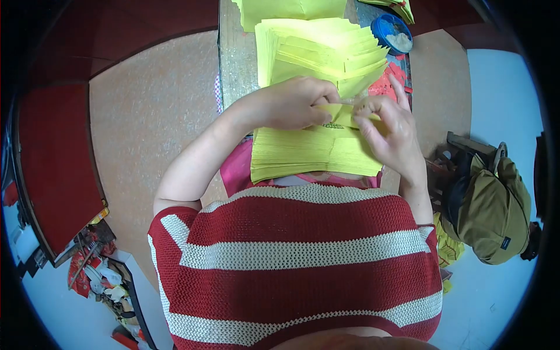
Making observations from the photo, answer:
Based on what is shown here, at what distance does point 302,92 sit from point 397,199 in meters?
0.180

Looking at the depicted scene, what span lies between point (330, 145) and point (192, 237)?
0.741 feet

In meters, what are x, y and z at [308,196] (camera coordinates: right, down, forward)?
(0.040, 0.023, 0.211)

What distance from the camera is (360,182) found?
0.908ft

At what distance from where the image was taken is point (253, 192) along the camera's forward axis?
0.208m

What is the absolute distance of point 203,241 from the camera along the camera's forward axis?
19.7cm

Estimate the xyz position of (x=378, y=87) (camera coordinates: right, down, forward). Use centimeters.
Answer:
(23.6, -20.5, 32.1)

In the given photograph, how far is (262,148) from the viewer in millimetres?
247

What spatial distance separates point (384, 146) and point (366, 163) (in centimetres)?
7.0

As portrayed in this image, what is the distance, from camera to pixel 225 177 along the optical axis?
410mm

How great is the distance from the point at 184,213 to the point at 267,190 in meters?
0.133

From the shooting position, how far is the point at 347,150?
0.818ft

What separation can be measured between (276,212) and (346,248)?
0.292 ft

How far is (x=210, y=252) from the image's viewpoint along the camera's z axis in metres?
0.180

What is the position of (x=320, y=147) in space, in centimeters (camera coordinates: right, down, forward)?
(6.6, -4.2, 24.9)

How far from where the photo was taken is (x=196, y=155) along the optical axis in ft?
0.711

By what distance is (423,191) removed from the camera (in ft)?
0.673

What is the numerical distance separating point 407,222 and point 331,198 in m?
0.111

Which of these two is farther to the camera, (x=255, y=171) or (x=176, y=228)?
(x=255, y=171)
